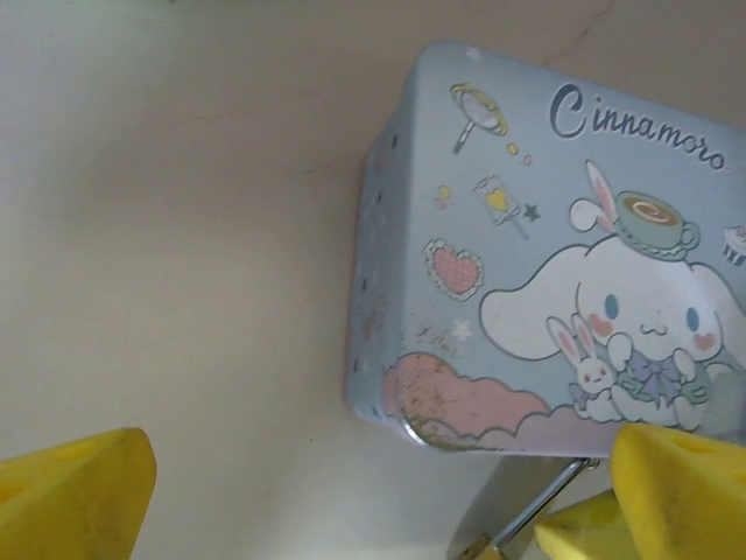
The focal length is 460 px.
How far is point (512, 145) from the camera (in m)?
0.149
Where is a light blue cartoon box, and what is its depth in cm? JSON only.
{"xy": [550, 282], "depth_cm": 14.3}
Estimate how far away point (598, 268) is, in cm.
15.0
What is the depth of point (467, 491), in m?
0.198
